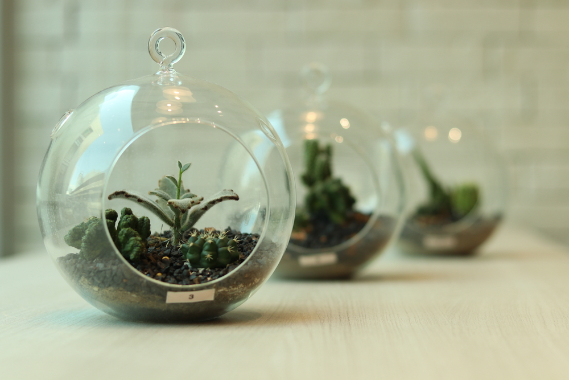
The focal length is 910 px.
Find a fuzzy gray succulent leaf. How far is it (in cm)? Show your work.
Position in the image: (143, 204)
Endpoints: (115, 191), (173, 222)
Apparent size = √((173 − 115)² + (222 − 191)²) = 66 px
True size ≈ 3.2 cm
Depth = focal length × true size ÷ apparent size = 910 × 3.2 ÷ 66 = 44.1 cm
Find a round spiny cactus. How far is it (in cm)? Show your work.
Position in the image: (210, 250)
Endpoints: (180, 250), (238, 250)
Apparent size = 238 − 180 = 58 px
True size ≈ 2.8 cm
Depth = focal length × true size ÷ apparent size = 910 × 2.8 ÷ 58 = 43.9 cm
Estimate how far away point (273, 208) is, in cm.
45.9
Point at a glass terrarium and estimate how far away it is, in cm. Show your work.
Position in the image: (165, 196)
Endpoints: (151, 37), (185, 319)
Apparent size = √((185 − 151)² + (319 − 37)²) = 284 px
True size ≈ 14.0 cm
Depth = focal length × true size ÷ apparent size = 910 × 14.0 ÷ 284 = 44.9 cm
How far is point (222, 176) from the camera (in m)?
0.47
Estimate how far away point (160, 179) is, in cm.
44.9
